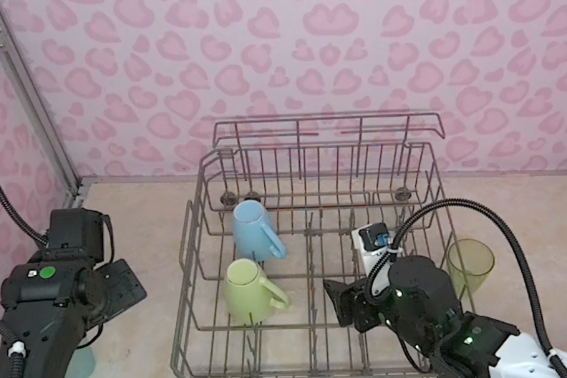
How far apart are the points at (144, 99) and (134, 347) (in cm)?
49.7
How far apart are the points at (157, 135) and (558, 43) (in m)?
0.83
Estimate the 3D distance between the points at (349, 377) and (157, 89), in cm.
67.6
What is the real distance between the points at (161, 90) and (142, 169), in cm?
22.2
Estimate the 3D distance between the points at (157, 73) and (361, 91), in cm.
40.8
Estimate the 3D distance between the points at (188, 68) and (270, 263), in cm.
41.8
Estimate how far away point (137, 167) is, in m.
1.23
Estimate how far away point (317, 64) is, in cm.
104.9
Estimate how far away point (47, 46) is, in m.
1.00
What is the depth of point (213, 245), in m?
1.10
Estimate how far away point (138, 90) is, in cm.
108.5
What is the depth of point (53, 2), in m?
0.94
